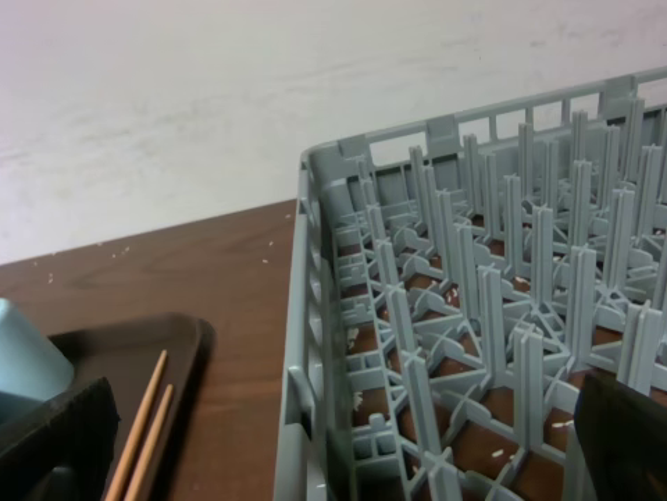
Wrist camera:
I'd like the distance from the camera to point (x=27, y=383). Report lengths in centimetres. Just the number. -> 35.5
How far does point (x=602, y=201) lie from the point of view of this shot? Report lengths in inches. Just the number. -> 15.7
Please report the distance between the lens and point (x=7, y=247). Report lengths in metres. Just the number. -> 0.644
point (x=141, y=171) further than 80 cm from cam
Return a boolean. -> False
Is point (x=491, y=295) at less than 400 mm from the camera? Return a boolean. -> True
